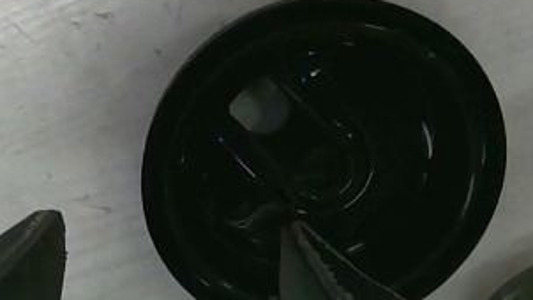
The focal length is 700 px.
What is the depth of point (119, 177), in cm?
19.5
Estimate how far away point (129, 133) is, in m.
0.191
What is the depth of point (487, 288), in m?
0.205
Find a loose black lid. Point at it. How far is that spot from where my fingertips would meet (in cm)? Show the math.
Where the fingertips would meet: at (168, 232), depth ≈ 14.9 cm
Loose black lid: at (337, 145), depth ≈ 18.1 cm
Forward = object depth - fingertip depth = 18.1 - 14.9 = 3.2 cm
Right of the fingertips ≈ 4.3 cm
Down from the fingertips ≈ -1.9 cm
Distance = √(forward² + right² + down²) = √(3.2² + 4.3² + (-1.9)²) = 5.7 cm
